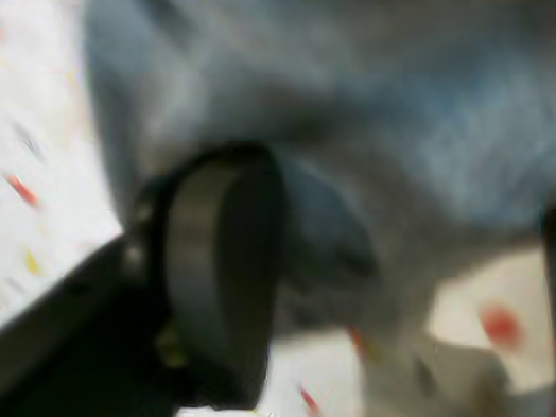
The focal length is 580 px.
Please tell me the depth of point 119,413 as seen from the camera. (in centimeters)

Somewhere near 8.3 centimeters.

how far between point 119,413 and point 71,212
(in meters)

0.145 meters

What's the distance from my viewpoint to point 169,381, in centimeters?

Approximately 9.4 centimeters.

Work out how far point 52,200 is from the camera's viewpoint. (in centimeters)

About 22.4 centimeters from the camera.

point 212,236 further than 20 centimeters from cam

nope

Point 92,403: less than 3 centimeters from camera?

nope

